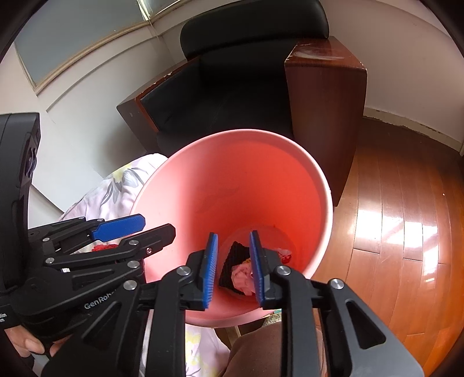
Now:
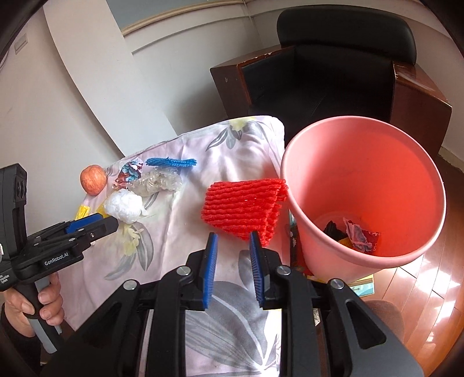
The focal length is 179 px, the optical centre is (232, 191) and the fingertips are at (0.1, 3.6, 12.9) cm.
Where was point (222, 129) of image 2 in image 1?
[108, 184]
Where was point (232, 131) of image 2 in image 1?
[115, 184]
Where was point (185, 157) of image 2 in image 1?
[88, 217]
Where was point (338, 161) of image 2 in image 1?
[216, 184]
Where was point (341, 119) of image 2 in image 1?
[198, 142]
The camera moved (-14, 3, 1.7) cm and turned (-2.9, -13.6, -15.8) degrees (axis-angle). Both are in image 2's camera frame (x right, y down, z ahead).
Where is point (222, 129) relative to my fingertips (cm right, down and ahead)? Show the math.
Same point in image 1: (108, 184)
Lens distortion: too large to triangulate
Estimated depth ≈ 33.4 cm
Right of the camera ≈ -1.9 cm
Down from the camera ≈ -12.0 cm
From the fingertips = (right, down, depth) - fingertips = (-1.9, -12.0, 33.4) - (0.1, 3.6, 12.9) = (-2.0, -15.6, 20.5) cm
Between the fingers? no
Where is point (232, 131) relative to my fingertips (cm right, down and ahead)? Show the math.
Same point in image 1: (115, 184)
Lens distortion: too large to triangulate
Estimated depth ≈ 32.7 cm
Right of the camera ≈ 0.0 cm
Down from the camera ≈ -11.3 cm
From the fingertips = (right, down, depth) - fingertips = (0.0, -11.3, 32.7) - (0.1, 3.6, 12.9) = (-0.1, -14.9, 19.8) cm
Between the fingers? no
